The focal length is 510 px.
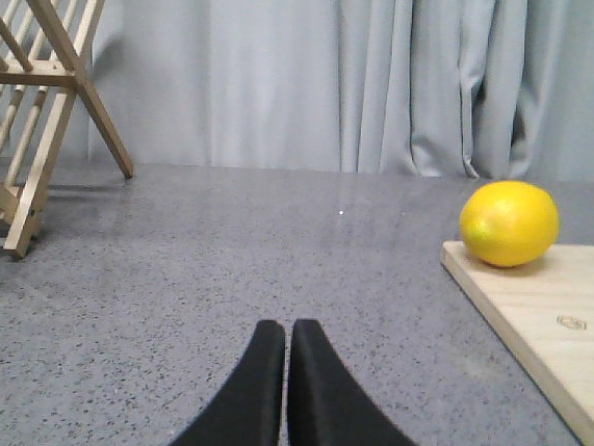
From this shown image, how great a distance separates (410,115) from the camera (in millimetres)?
758

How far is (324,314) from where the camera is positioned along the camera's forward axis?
35.9 centimetres

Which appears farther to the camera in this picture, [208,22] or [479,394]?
[208,22]

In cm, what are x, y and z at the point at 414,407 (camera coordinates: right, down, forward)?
(6.1, 9.6, 27.2)

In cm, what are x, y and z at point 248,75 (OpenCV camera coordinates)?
(-7.0, -21.1, 72.7)

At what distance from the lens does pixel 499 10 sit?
0.697m

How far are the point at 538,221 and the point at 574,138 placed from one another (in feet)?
1.640

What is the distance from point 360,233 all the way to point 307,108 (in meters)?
0.286

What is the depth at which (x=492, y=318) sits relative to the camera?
35.0 centimetres

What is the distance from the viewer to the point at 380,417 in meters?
0.075

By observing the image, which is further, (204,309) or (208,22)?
(208,22)

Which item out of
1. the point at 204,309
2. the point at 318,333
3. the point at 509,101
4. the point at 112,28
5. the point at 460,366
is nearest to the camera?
the point at 318,333

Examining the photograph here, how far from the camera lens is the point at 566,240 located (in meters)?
0.536

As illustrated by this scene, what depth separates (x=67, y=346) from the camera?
1.006 ft

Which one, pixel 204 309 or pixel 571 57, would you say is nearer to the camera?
pixel 204 309

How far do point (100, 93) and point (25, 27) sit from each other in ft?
0.593

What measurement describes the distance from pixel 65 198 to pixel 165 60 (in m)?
0.247

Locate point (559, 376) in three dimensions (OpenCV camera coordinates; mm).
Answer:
(136, 80, 274)

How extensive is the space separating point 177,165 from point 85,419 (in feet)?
1.777

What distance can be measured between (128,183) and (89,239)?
0.199 metres

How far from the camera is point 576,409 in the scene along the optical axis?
0.838ft

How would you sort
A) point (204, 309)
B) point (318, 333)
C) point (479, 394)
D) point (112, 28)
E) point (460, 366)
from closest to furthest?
point (318, 333)
point (479, 394)
point (460, 366)
point (204, 309)
point (112, 28)

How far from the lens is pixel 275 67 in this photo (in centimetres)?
72.3
